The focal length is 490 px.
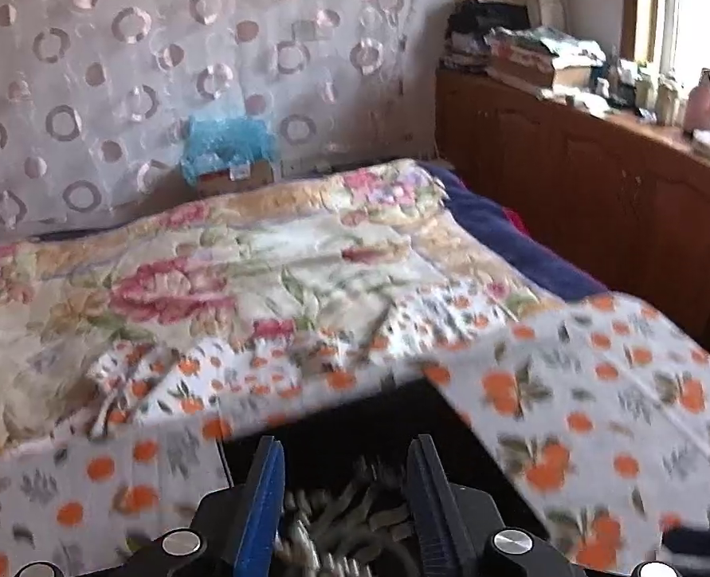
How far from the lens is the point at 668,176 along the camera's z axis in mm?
1176

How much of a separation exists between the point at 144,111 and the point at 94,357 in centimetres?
129.0

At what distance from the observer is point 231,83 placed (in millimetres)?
1837

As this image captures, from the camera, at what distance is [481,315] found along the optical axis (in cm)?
88.8

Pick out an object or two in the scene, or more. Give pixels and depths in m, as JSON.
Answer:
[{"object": "floral quilt", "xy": [229, 280], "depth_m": 1.024}, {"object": "wooden cabinet", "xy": [626, 185], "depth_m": 1.336}, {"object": "box", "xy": [348, 424], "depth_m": 0.273}]

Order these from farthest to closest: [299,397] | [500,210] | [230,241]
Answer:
[500,210]
[230,241]
[299,397]

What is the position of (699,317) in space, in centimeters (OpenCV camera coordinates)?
(100.9, 6.4, 118.0)

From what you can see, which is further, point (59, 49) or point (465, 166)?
point (465, 166)

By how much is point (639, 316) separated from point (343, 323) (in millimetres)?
546

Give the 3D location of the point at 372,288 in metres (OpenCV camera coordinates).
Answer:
(0.035, -0.001, 0.983)

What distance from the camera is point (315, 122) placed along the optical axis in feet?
6.62

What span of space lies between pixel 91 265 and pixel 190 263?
0.28m

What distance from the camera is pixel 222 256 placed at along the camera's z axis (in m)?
1.12

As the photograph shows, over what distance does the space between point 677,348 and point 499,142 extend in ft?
5.42

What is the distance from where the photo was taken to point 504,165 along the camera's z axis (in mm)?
1896

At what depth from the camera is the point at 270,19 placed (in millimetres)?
1743

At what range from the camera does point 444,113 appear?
2.16m

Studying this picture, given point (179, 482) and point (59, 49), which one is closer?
point (179, 482)
